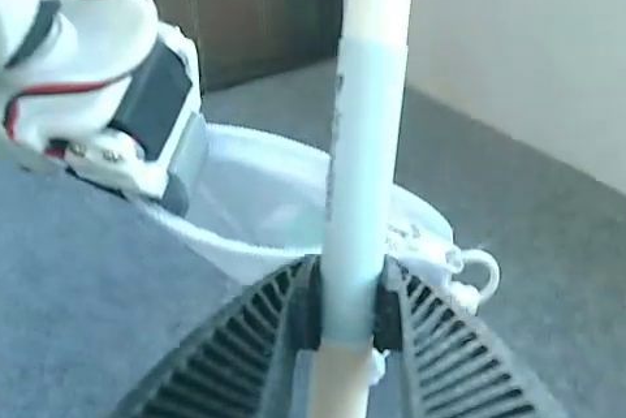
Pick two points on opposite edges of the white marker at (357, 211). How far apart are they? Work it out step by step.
True span ~ 1.2 cm
Edge pixels: (327, 209), (388, 215)
Apparent span = sqrt((388 - 327)**2 + (215 - 209)**2) = 61 px
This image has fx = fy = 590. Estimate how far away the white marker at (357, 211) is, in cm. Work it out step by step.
Distance from the camera = focal length * true span / apparent span = 590 * 1.2 / 61 = 11.6 cm
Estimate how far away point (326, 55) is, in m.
0.816
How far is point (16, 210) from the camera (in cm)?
48.7
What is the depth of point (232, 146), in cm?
22.9
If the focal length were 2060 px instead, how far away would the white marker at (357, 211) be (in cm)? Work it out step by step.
Distance from the camera = focal length * true span / apparent span = 2060 * 1.2 / 61 = 40.5 cm
